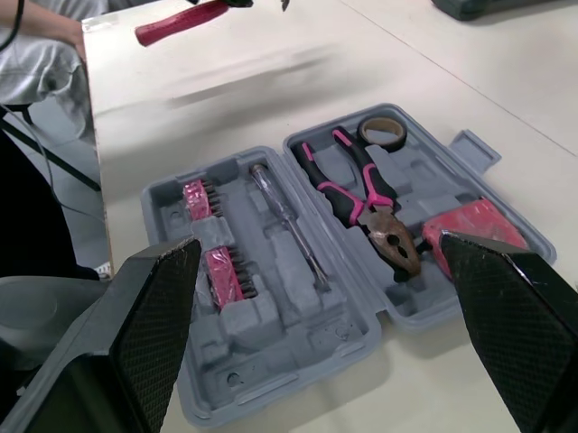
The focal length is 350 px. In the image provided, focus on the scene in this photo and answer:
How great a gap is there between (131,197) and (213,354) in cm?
17.8

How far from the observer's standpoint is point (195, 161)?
0.34m

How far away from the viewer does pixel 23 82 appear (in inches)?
38.25

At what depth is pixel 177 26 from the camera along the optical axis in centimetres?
35.5

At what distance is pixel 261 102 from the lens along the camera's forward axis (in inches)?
15.43

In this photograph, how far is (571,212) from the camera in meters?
0.26

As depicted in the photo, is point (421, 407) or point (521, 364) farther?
point (421, 407)

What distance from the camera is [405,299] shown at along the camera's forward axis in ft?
0.73

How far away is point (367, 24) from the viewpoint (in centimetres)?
48.5

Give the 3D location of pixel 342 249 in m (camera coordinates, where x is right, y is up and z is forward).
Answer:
(0.037, -0.020, 0.242)

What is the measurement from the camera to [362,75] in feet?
1.33

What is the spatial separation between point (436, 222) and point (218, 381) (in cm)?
17.6

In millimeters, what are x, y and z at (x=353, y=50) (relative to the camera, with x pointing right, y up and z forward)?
(83, 216, 444)

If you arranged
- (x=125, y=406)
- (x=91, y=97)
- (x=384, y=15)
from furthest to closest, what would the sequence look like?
(x=384, y=15) → (x=91, y=97) → (x=125, y=406)

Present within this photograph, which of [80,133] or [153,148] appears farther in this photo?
[80,133]

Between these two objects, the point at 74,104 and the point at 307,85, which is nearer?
the point at 307,85

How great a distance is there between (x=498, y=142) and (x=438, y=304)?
0.19 meters

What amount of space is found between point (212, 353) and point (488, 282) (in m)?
0.18

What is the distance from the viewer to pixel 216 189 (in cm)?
30.7

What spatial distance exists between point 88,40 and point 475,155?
0.58 m

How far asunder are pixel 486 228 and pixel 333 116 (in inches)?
7.45

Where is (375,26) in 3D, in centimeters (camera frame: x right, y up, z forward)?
(11.9, 26.6, 47.9)

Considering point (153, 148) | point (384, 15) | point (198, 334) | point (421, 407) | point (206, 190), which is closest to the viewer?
point (421, 407)
